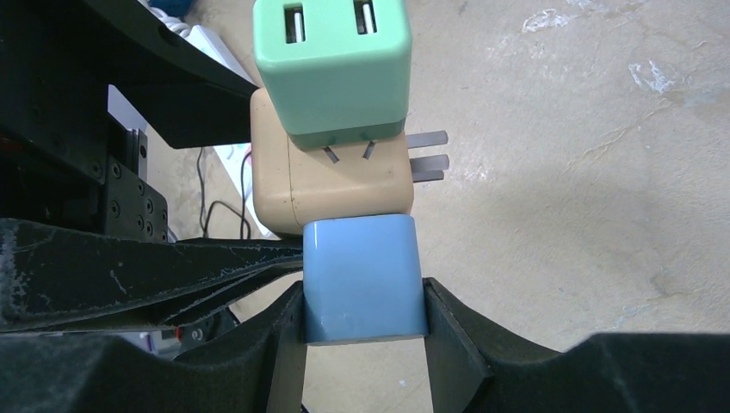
[request] Looking at this photo, what's the depth of the surface at (371, 207)?
[reply] 13.0 cm
[request] Relative to the camera, is the surface at (693, 31) farther off than the surface at (359, 348)? Write 1 for yes and 0 for no.
[reply] 0
[request] Would you say the surface at (308, 132) is behind the surface at (207, 27), depth-wise, from the camera's view? Write 1 for yes and 0 for no.
[reply] 0
[request] Does the surface at (411, 323) lie beyond 21 cm of the camera? Write 1 for yes and 0 for no.
[reply] 0
[request] If you measured straight from the surface at (371, 207) to the surface at (411, 323) with a ruler, what would you get?
[reply] 4.1 cm
